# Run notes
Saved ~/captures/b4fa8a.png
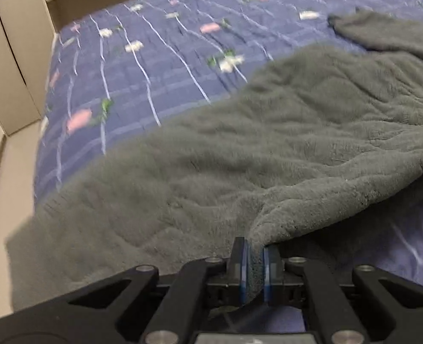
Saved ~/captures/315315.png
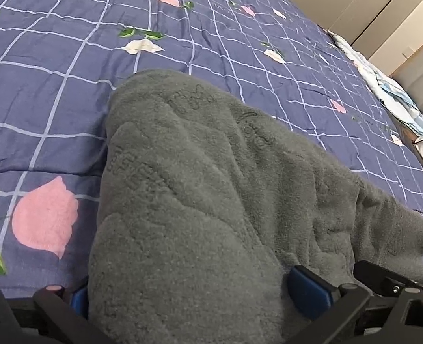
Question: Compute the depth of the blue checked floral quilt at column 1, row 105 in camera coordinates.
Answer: ~177mm

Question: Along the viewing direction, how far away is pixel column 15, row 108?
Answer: ~183mm

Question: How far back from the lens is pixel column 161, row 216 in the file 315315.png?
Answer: ~112mm

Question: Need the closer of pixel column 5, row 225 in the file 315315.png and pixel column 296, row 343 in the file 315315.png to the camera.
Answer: pixel column 296, row 343 in the file 315315.png

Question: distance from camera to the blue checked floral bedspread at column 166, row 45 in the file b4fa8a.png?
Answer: ~624mm

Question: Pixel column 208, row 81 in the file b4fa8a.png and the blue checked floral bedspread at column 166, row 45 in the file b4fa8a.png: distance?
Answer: ~233mm

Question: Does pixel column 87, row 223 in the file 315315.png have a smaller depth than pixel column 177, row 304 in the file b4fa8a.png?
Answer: nope

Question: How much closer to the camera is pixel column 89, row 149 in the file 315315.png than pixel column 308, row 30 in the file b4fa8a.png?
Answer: 364mm

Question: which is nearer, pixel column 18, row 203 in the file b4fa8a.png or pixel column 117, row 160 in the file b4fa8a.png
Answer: pixel column 117, row 160 in the file b4fa8a.png

